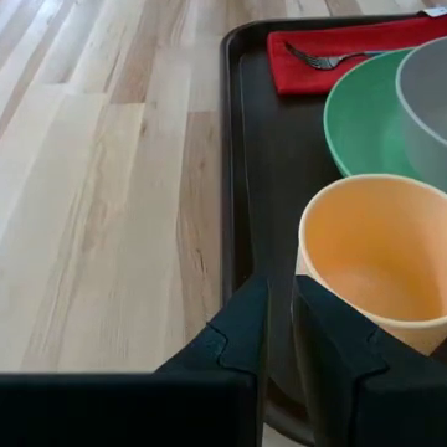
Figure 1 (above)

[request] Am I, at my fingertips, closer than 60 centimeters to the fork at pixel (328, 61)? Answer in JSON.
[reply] {"answer": true}
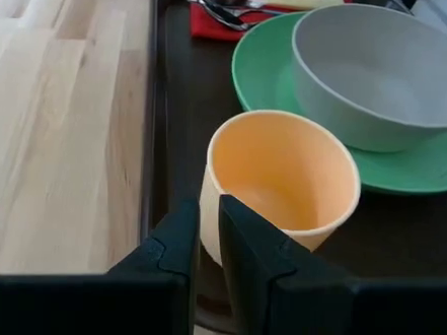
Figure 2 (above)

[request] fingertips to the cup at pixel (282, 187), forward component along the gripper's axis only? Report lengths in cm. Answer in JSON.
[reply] {"answer_cm": 13.4}
